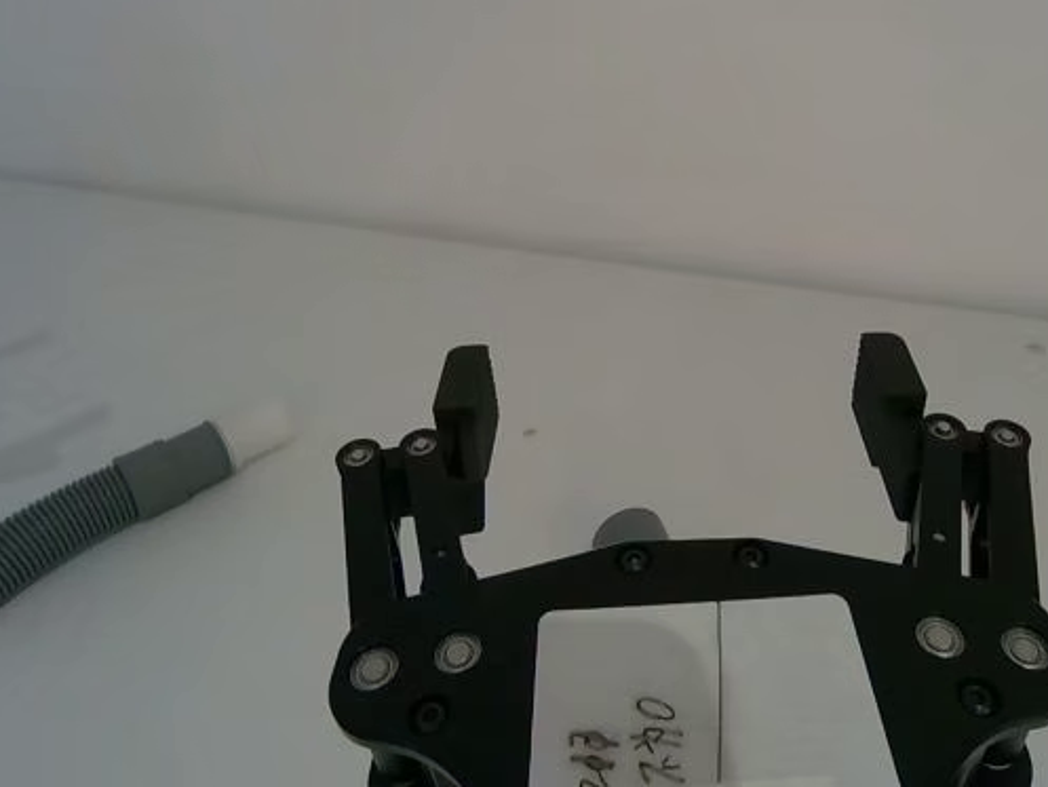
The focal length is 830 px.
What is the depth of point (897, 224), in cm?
45.1
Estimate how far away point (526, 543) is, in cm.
31.8
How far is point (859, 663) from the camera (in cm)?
10.6
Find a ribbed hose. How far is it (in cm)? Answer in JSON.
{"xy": [43, 534], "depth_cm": 29.5}
